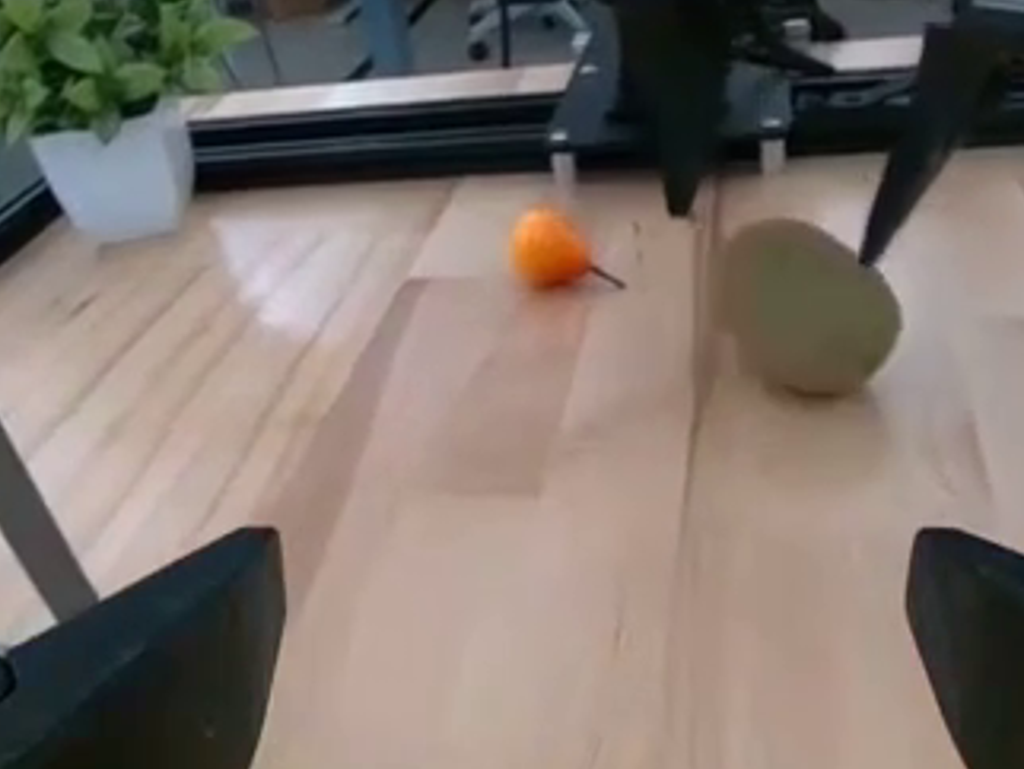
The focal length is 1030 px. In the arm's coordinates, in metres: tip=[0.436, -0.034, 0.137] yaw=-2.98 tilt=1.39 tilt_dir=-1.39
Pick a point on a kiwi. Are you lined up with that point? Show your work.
Kiwi: at (802, 303)
Where the gripper would land if lowered straight down: below the picture
Offset right in the picture ≈ 0.081 m
Offset up in the picture ≈ 0.244 m
Picture right, in the arm's axes = (cos(yaw), sin(yaw)) = (cos(-2.98), sin(-2.98)) = (-0.987, -0.161)
Picture up, in the arm's axes = (-sin(yaw), cos(yaw)) = (0.161, -0.987)
Move = offset right · picture right + offset up · picture up = 0.081 · (-0.987, -0.161) + 0.244 · (0.161, -0.987) = (-0.041, -0.254) m
Target = tip + move = (0.436, -0.034) + (-0.041, -0.254) = (0.395, -0.288) m
Length of the move = √((-0.041)² + (-0.254)²) = 0.257 m
Lined up (within 0.02 m)? 0.257 ≥ 0.02, so no
